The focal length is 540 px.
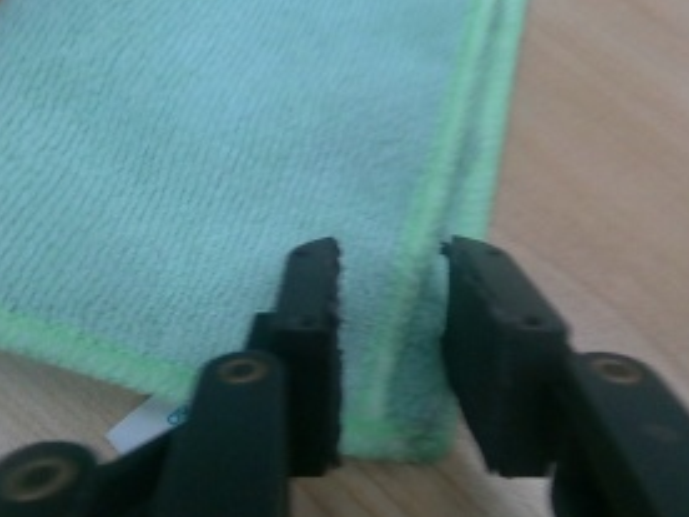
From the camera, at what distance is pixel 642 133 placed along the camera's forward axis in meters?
0.13

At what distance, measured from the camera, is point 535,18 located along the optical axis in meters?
0.14

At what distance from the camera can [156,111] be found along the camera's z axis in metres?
0.11

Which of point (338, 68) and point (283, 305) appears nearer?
point (283, 305)

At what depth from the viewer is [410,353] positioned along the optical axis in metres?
0.10

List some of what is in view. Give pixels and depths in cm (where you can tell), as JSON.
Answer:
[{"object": "small white tag", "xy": [143, 425]}, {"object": "folded green microfibre cloth", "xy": [166, 141], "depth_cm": 11.0}]

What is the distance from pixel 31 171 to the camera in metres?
0.10

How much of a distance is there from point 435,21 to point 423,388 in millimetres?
92

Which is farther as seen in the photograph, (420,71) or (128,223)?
(420,71)

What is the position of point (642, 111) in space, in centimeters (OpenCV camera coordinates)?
(7.5, -3.7, 13.6)

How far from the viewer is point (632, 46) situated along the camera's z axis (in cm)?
14.2

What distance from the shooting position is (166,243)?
0.10 m

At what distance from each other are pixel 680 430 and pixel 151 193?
9.2 centimetres

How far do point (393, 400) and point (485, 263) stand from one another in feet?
0.09

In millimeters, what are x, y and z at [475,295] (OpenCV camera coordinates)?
(19, 5, 79)

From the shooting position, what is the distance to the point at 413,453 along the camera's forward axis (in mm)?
100

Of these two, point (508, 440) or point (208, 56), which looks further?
point (208, 56)

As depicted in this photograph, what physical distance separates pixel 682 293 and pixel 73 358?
0.13 m
